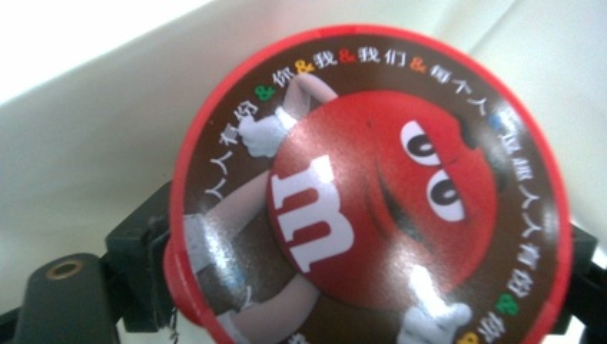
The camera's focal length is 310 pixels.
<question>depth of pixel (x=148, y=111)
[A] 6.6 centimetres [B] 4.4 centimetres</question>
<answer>A</answer>
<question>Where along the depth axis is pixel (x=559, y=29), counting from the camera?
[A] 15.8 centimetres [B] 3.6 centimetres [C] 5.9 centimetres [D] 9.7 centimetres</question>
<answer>D</answer>
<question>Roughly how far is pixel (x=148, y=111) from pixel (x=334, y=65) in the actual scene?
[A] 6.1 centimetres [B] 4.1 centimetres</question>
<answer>B</answer>
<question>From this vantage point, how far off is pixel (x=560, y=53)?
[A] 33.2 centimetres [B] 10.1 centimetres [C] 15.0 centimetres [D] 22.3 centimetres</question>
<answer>B</answer>
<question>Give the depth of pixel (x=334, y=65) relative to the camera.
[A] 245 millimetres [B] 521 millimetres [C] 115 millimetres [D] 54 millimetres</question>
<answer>D</answer>
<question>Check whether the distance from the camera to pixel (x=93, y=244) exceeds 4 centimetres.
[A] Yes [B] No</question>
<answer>A</answer>
